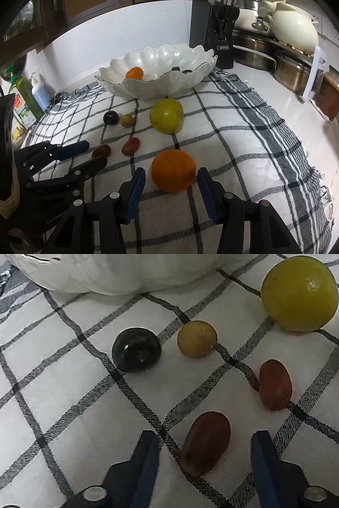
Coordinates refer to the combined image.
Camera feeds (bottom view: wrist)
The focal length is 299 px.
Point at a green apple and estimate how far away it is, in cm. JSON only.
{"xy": [298, 293], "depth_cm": 16.1}
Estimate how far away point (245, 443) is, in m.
0.140
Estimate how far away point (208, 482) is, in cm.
12.8
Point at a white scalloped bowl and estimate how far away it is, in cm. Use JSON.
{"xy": [160, 266], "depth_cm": 17.7}
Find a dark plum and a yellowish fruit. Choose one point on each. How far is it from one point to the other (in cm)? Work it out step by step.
Dark plum: pixel (136, 348), depth ≈ 16.4 cm
Yellowish fruit: pixel (197, 338), depth ≈ 17.0 cm
Offset across the image ≈ 3.5 cm
Depth offset = 17.0 - 16.4 = 0.6 cm
Straight-line distance = √(offset across the image² + depth offset²) = √(3.5² + 0.6²) = 3.6 cm
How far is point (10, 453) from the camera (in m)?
0.142
